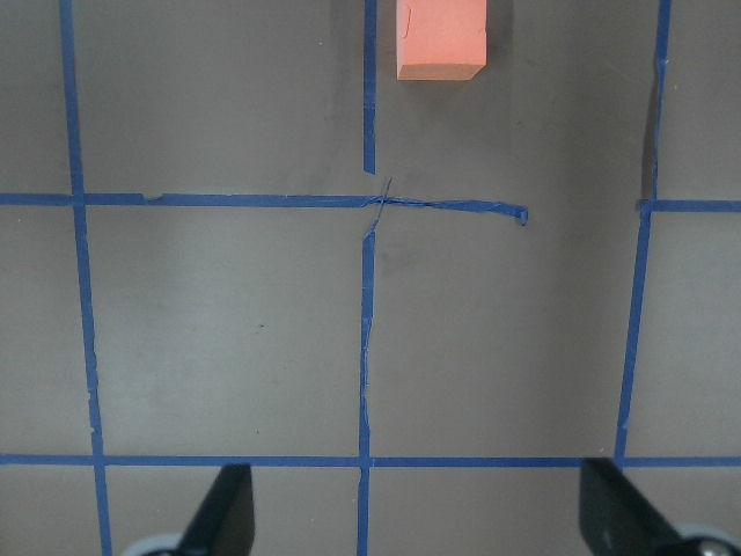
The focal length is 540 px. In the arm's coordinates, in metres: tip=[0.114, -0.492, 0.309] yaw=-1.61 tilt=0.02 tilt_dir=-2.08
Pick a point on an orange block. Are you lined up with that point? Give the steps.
Orange block: at (441, 34)
Where the gripper would land: (381, 305)
Offset right in the picture ≈ 0.043 m
Offset up in the picture ≈ 0.203 m
Picture right, in the arm's axes = (cos(yaw), sin(yaw)) = (cos(-1.61), sin(-1.61)) = (-0.039, -0.999)
Picture up, in the arm's axes = (-sin(yaw), cos(yaw)) = (0.999, -0.039)
Move = offset right × picture right + offset up × picture up = 0.043 × (-0.039, -0.999) + 0.203 × (0.999, -0.039) = (0.201, -0.051) m
Target = tip + move = (0.114, -0.492) + (0.201, -0.051) = (0.315, -0.543) m
Distance to move = √(0.201² + (-0.051)²) = 0.207 m
Lined up (within 0.02 m)? 0.207 ≥ 0.02, so no
